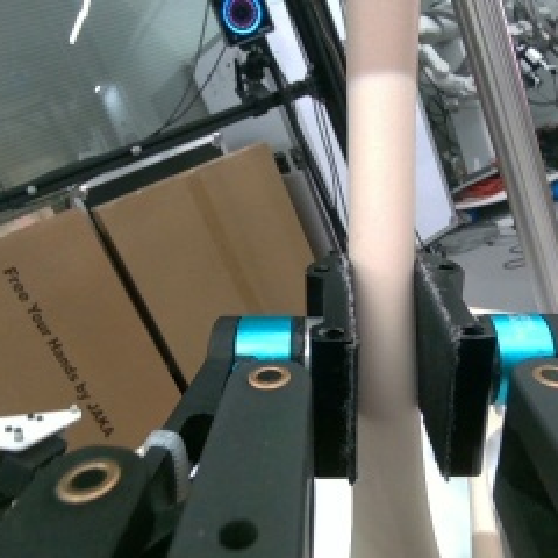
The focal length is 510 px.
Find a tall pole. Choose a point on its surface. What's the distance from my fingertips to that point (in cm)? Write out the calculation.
Where the fingertips would meet: pixel (368, 315), depth: about 11.2 cm
Tall pole: pixel (503, 149), depth: about 22.4 cm
Ahead = object depth - fingertip depth = 22.4 - 11.2 = 11.2 cm
Right of the fingertips: about 6.9 cm
Down from the fingertips: about -6.6 cm
Straight-line distance = sqrt(ahead^2 + right^2 + down^2) = sqrt(11.2^2 + 6.9^2 + (-6.6)^2) = 14.7 cm
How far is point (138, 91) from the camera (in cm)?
267.1
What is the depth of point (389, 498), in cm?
9.2
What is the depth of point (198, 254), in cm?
200.2
